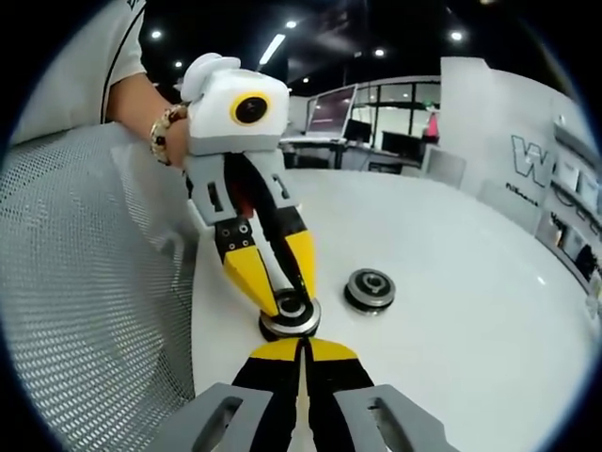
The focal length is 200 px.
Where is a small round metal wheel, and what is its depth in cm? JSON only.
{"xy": [297, 320], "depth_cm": 12.0}
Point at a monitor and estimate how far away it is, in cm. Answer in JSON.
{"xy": [329, 120], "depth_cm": 71.5}
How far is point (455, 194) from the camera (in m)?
0.692
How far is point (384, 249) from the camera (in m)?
0.241
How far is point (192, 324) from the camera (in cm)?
12.4
